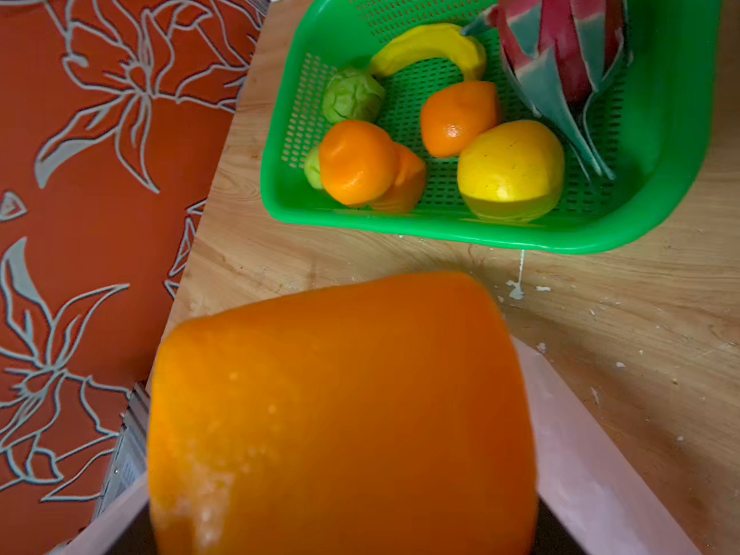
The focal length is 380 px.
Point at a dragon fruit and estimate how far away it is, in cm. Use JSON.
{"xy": [557, 16], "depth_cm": 27.2}
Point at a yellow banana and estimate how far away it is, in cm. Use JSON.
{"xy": [435, 40], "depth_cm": 40.3}
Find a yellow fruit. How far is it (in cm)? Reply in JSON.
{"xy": [511, 162], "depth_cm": 27.3}
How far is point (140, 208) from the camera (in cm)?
67.3
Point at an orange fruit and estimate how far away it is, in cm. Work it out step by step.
Pixel: (462, 110)
Edges: (421, 128), (501, 108)
Apparent span = √((501 − 421)² + (128 − 108)²) = 82 px
True span ≈ 6.7 cm
Depth = focal length × true span ÷ apparent span = 380 × 6.7 ÷ 82 = 31.0 cm
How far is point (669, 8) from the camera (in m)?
0.246
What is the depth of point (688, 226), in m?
0.263
